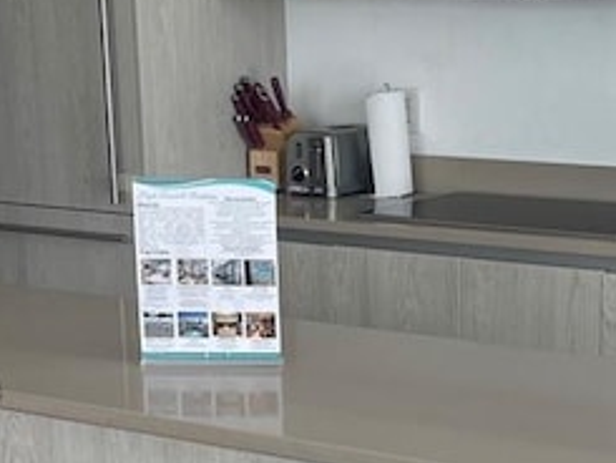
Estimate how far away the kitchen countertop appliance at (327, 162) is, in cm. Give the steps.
Edges: (283, 162), (370, 162)
Actual size ≈ 24.8 cm
Apparent size = 370 − 283 = 87 px
Focal length ≈ 1580 px
Distance = focal length × actual size / apparent size = 1580 × 24.8 / 87 = 450.4 cm
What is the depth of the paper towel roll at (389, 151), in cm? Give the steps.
Edges: (385, 87), (394, 201)
Actual size ≈ 32.0 cm
Apparent size = √((394 − 385)² + (201 − 87)²) = 114 px
Distance = focal length × actual size / apparent size = 1580 × 32.0 / 114 = 443.5 cm
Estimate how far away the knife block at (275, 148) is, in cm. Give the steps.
Edges: (292, 116), (274, 185)
Actual size ≈ 20.7 cm
Apparent size = √((292 − 274)² + (185 − 116)²) = 71 px
Distance = focal length × actual size / apparent size = 1580 × 20.7 / 71 = 460.6 cm
